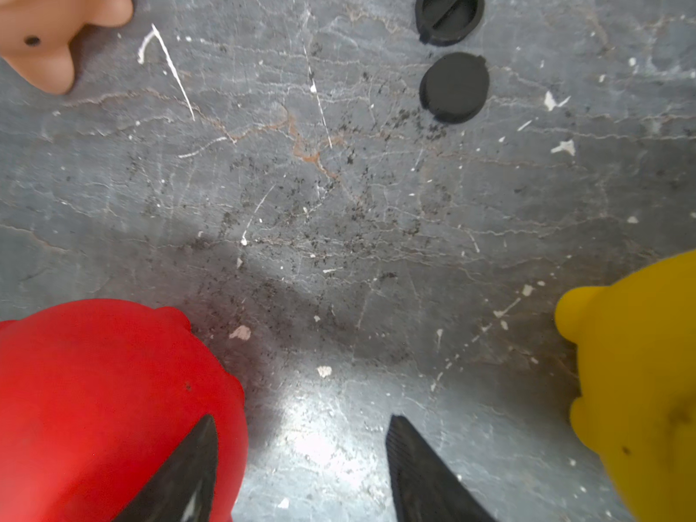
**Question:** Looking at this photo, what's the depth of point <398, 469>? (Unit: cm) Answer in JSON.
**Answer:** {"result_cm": 7.3}

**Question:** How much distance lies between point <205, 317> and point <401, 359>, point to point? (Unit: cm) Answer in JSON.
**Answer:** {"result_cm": 11.5}

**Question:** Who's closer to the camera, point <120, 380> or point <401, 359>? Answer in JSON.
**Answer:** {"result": "point <120, 380>"}

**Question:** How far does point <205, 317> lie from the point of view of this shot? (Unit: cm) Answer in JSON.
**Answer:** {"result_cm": 16.4}

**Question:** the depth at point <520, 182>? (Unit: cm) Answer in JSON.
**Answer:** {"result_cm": 17.1}

